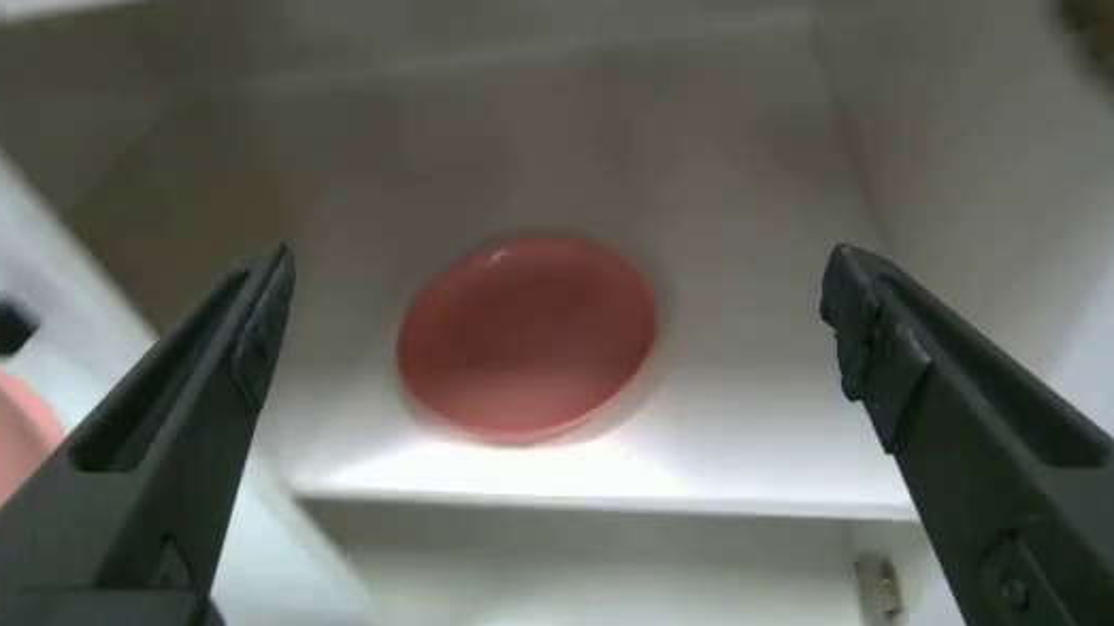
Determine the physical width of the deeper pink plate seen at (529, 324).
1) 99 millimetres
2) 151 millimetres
2) 151 millimetres
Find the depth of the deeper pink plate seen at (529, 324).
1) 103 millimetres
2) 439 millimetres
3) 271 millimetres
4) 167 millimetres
2) 439 millimetres
